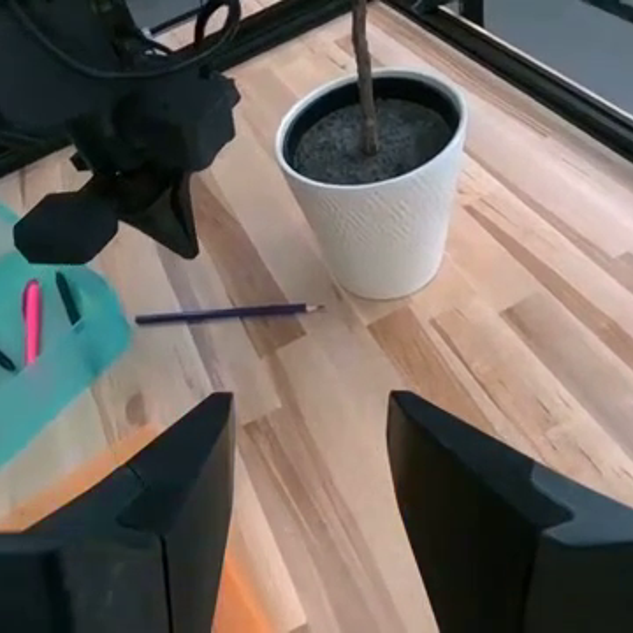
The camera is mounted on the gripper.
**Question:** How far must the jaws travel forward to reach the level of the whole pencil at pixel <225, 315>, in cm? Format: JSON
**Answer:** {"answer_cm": 37.9}

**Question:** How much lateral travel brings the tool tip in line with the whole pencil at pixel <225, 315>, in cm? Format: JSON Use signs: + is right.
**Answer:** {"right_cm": -4.5}

